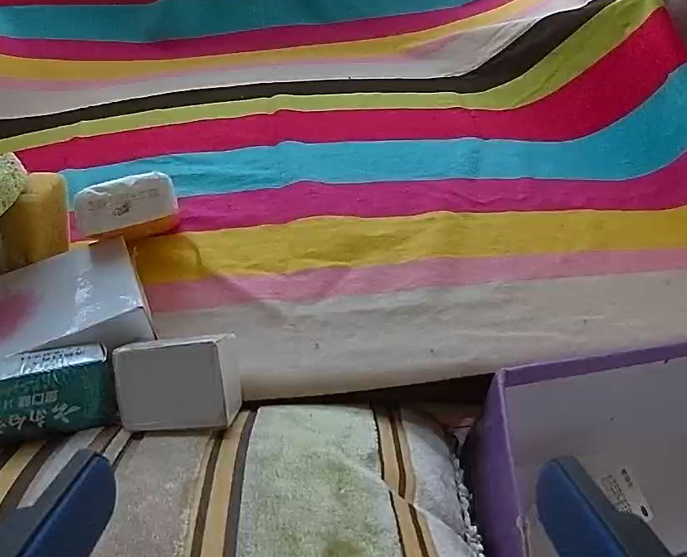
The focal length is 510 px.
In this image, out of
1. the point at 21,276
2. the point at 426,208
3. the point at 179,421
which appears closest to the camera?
the point at 179,421

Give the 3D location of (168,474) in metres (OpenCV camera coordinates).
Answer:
(-0.060, 0.067, 0.160)

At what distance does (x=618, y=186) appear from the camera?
0.37 m

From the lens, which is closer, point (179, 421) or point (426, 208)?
point (179, 421)

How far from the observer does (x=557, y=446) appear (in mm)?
284

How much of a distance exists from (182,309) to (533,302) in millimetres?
190

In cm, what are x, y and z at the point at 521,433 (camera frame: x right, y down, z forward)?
(10.1, 8.6, 26.6)

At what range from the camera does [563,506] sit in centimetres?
9.0

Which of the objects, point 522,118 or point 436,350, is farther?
point 522,118

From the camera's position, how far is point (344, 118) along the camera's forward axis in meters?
0.44

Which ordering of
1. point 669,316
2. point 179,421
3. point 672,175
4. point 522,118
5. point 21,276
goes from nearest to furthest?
point 179,421, point 21,276, point 669,316, point 672,175, point 522,118

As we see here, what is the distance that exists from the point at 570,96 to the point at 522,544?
0.42m

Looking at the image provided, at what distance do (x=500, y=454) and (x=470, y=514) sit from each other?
32 millimetres

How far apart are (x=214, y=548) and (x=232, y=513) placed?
1.6cm

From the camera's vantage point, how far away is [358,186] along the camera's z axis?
0.35m

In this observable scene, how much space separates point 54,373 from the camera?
18.1cm

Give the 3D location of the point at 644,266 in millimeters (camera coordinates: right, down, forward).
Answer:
(199, -10, 296)

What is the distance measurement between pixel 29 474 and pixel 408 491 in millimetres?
146

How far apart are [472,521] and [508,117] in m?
0.38

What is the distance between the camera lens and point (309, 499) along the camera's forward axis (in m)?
0.16

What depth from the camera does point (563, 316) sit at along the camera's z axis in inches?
10.32

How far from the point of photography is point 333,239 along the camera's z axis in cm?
30.2
